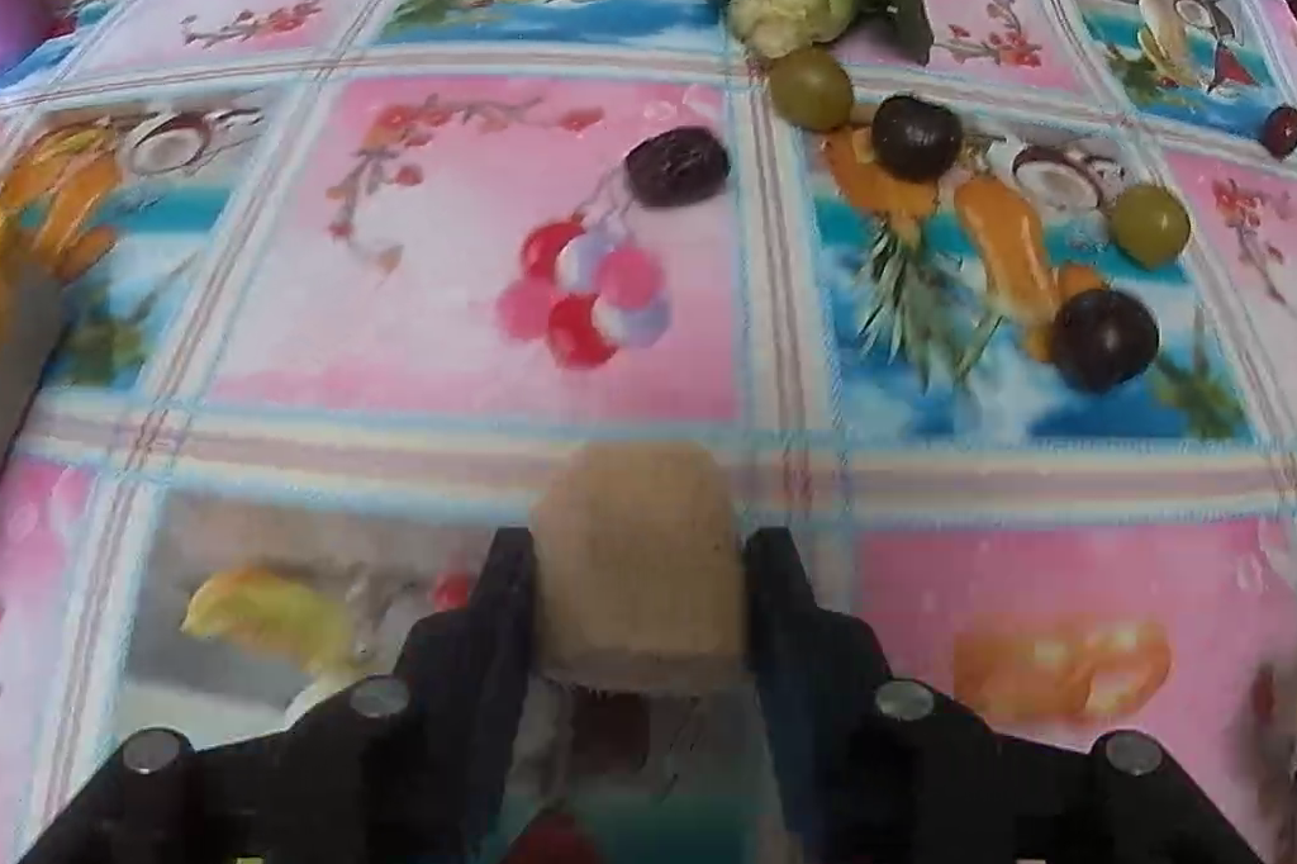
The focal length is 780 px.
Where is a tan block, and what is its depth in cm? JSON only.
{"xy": [639, 568], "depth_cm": 10.0}
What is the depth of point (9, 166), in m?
0.22
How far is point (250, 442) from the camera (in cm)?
15.5
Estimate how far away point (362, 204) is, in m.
0.20
